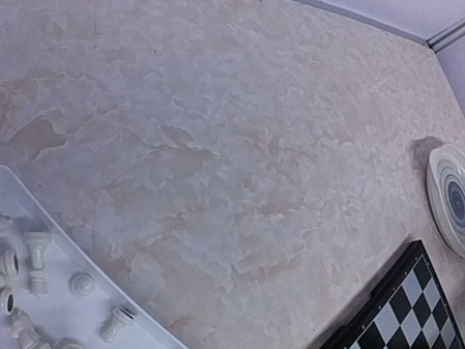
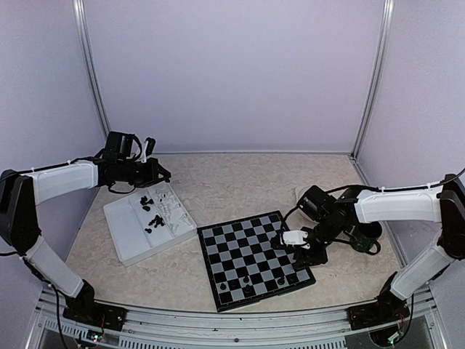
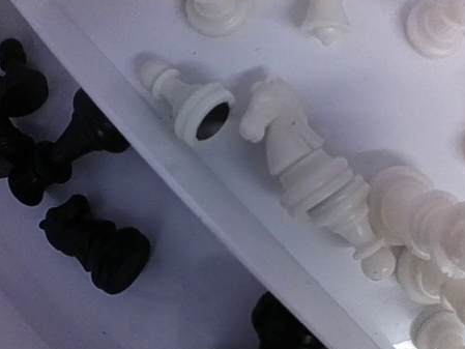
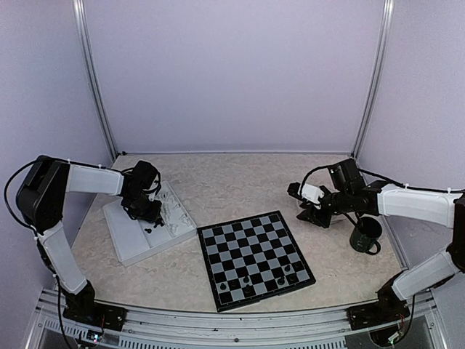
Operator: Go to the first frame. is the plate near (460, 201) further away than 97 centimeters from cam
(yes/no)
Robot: No
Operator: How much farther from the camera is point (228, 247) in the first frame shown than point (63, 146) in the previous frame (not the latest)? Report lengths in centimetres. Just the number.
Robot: 20.0
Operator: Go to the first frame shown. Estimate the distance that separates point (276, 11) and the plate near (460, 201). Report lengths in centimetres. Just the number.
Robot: 40.1
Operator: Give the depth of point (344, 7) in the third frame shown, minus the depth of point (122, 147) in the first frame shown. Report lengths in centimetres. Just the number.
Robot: -18.4
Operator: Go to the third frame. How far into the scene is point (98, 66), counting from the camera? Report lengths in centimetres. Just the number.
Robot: 7.9
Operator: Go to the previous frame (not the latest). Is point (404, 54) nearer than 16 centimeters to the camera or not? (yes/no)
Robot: Yes
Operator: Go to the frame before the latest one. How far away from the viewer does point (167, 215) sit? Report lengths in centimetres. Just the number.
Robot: 9.4
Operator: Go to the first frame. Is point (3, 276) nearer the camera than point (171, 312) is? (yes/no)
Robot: Yes
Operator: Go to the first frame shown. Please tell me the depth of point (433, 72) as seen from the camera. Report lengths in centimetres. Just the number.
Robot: 65.3
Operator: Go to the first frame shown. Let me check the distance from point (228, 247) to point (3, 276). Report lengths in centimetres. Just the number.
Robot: 16.8
